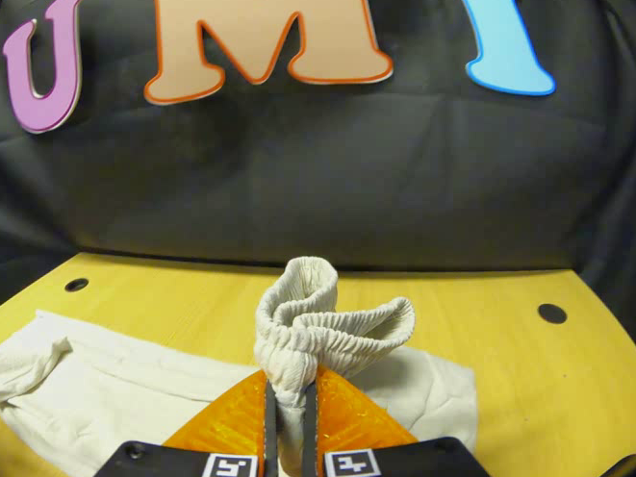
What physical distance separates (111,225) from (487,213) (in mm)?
767

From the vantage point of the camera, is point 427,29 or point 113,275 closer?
point 427,29

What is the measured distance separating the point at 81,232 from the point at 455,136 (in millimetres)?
829

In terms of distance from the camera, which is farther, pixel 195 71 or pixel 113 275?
pixel 113 275

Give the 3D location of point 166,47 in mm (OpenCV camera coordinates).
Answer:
(-232, -352, 360)

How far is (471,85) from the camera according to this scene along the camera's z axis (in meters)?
0.374

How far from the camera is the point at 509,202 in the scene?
1.526ft

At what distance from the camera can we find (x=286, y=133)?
0.442 meters

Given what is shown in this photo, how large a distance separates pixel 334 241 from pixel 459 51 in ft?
1.407

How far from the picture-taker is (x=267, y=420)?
90mm

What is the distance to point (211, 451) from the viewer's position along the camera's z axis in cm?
6.6

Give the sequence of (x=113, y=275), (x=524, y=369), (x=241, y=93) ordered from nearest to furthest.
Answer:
(x=524, y=369) < (x=241, y=93) < (x=113, y=275)

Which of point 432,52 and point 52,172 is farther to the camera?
point 52,172

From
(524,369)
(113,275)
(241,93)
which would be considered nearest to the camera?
(524,369)

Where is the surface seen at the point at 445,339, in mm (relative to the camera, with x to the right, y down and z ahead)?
(177, 154, 373)

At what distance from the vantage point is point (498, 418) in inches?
9.11

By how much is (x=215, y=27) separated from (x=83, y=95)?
29.9cm

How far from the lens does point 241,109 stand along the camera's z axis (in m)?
0.426

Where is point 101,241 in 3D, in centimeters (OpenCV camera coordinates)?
(-51.9, 0.9, 60.9)

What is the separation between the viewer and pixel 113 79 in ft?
1.254

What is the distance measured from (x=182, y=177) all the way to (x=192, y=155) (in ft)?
0.176

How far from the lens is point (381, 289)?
51.0cm

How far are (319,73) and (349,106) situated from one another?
71 mm
